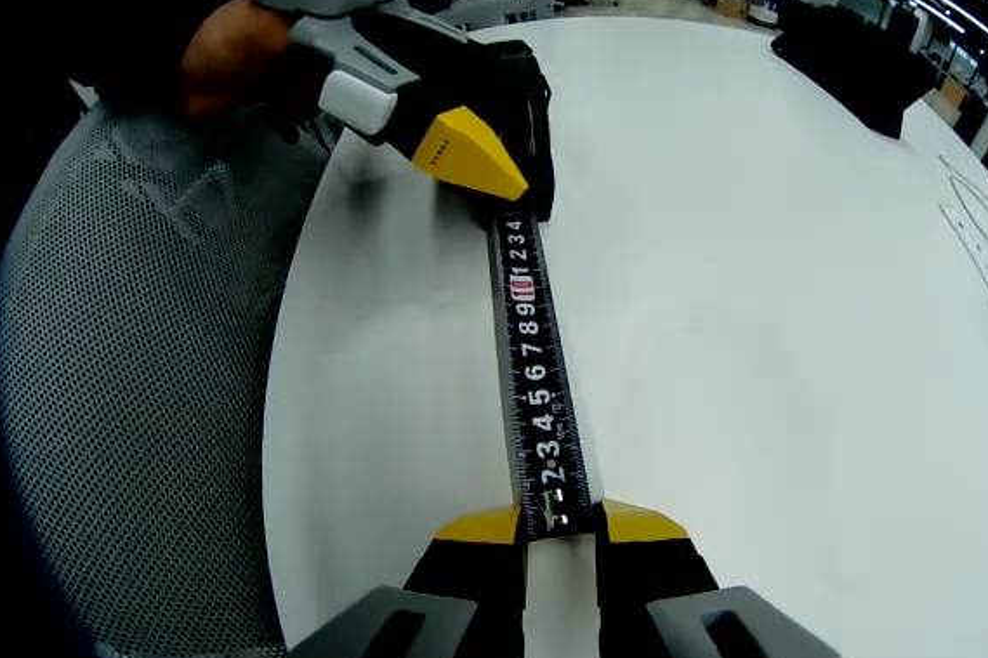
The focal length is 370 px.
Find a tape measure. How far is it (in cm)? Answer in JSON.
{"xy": [549, 471], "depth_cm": 11.8}
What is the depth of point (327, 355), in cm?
16.1
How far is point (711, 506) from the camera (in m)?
0.122
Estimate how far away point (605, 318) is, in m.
0.162
